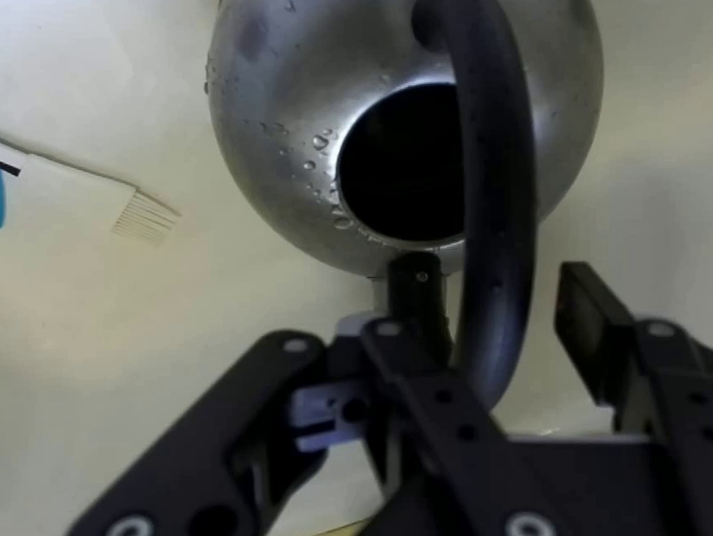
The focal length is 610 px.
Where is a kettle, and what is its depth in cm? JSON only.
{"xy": [405, 85], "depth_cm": 23.1}
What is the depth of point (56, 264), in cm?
39.4
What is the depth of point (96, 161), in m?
0.36
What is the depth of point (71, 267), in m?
0.40
